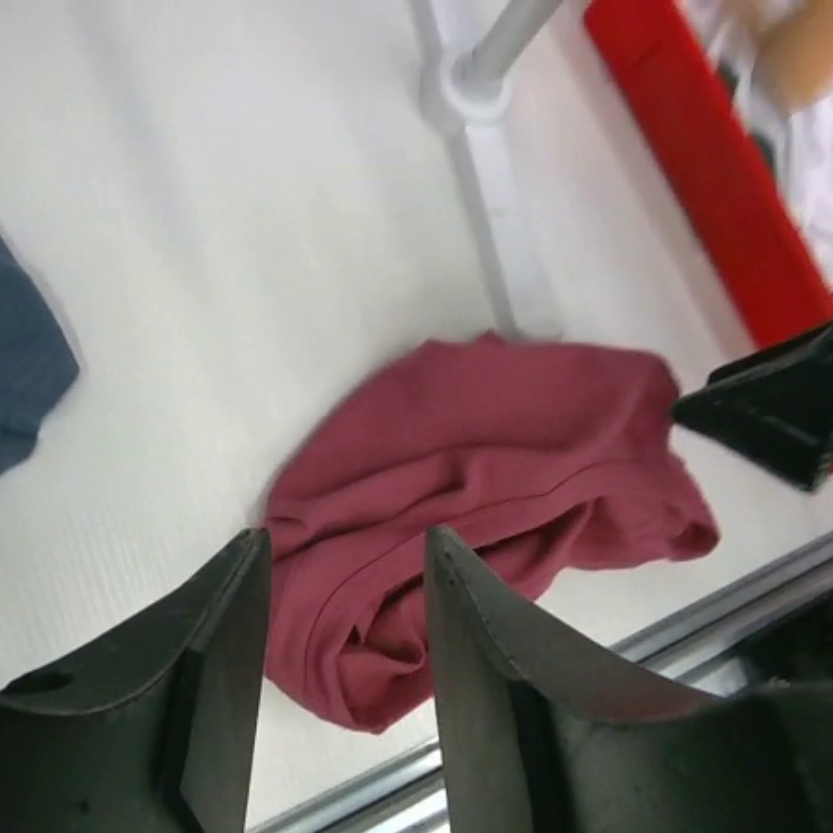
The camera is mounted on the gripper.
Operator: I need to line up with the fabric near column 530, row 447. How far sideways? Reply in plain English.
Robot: Compared with the fingertips, the fabric near column 530, row 447 sits off to the side by 10.6 cm to the right.
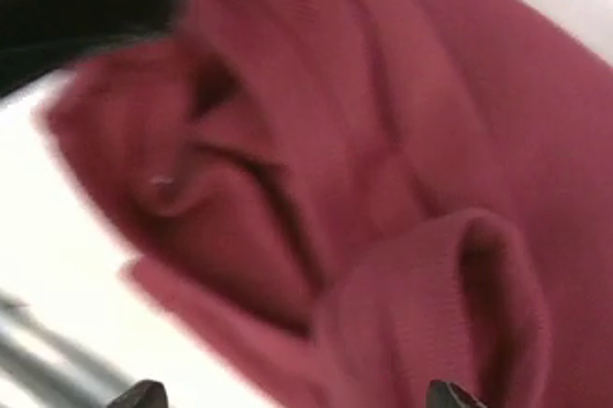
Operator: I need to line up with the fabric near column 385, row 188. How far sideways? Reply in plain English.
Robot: Compared with the fingertips, the fabric near column 385, row 188 sits off to the side by 2.5 cm to the right.
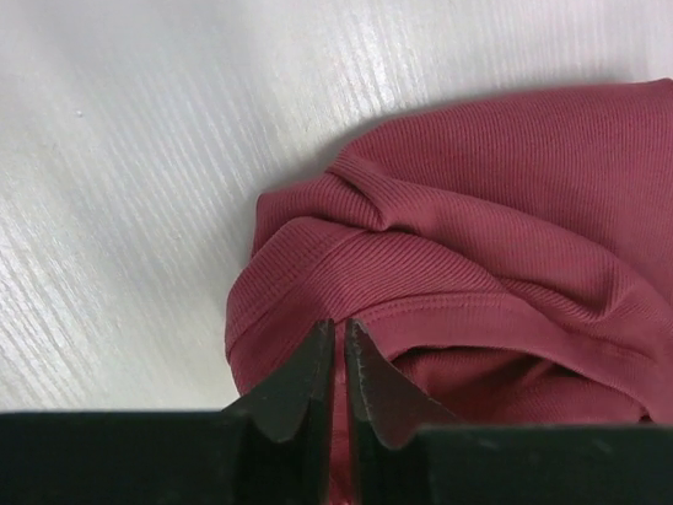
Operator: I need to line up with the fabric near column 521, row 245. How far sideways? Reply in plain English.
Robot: Compared with the fingertips, the fabric near column 521, row 245 sits off to the side by 7.0 cm to the right.
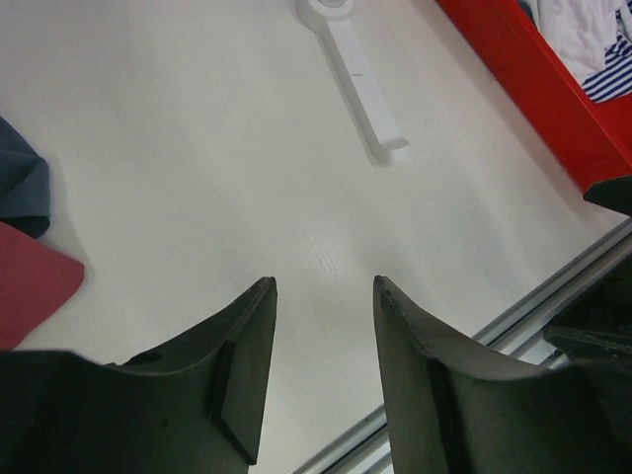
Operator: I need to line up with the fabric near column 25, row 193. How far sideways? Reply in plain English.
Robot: Compared with the fingertips, the fabric near column 25, row 193 sits off to the side by 22.3 cm to the left.
